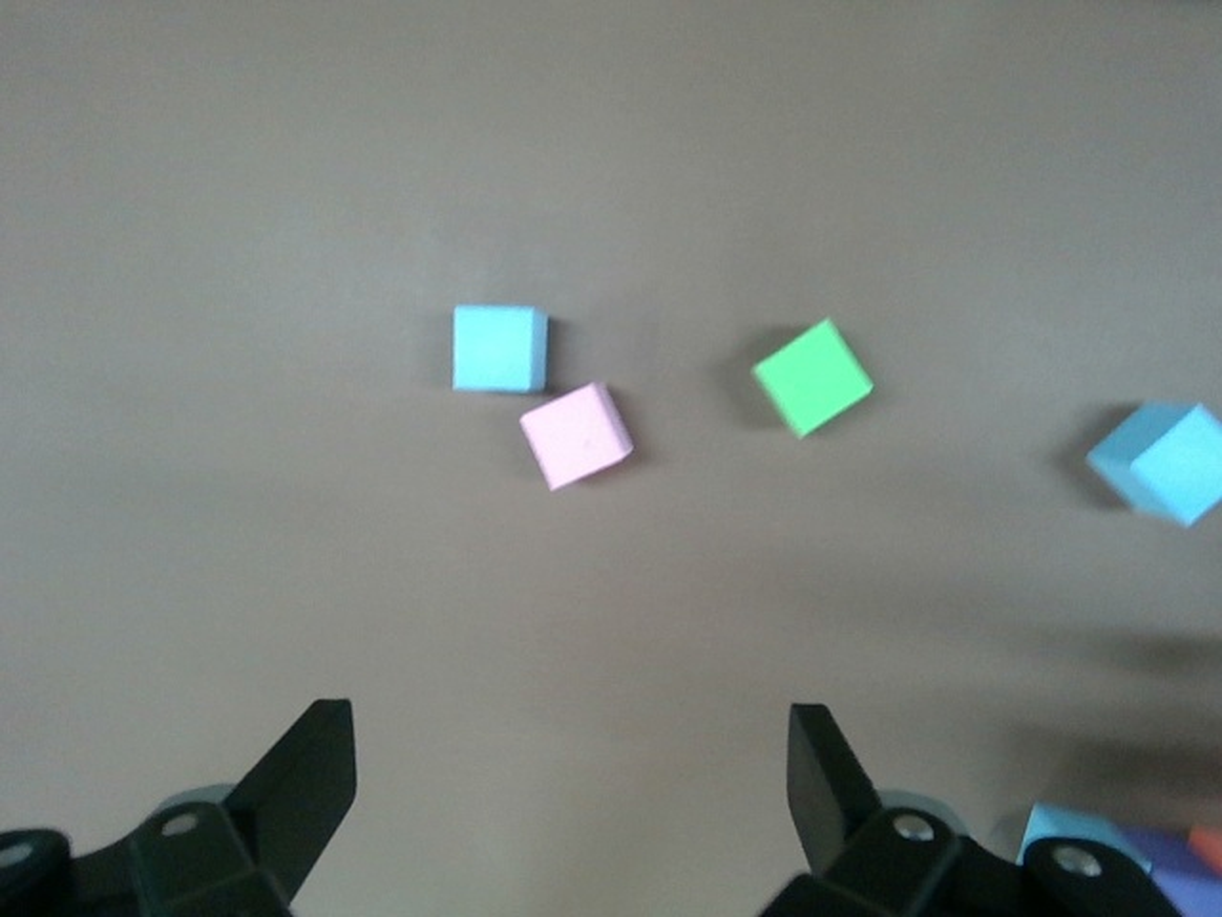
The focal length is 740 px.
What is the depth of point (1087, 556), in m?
0.586
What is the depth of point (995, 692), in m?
0.607
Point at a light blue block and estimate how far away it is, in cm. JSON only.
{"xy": [1051, 820], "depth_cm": 59.7}
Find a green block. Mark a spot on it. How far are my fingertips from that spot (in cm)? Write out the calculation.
Where the fingertips would meet: pixel (570, 746), depth ≈ 16.4 cm
Green block: pixel (812, 377), depth ≈ 53.1 cm
Forward = object depth − fingertip depth = 53.1 − 16.4 = 36.7 cm
Right of the fingertips ≈ 15.0 cm
Down from the fingertips ≈ -12.6 cm
Distance = √(forward² + right² + down²) = √(36.7² + 15.0² + (-12.6)²) = 41.6 cm
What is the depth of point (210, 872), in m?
0.093
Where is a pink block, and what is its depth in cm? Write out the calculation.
Position in the image: (579, 438)
Edge pixels: (561, 398), (593, 472)
Span in the image = √((593 − 561)² + (472 − 398)²) = 81 px
True span ≈ 6.0 cm
Depth = focal length × true span / span in the image = 740 × 6.0 / 81 = 54.8 cm
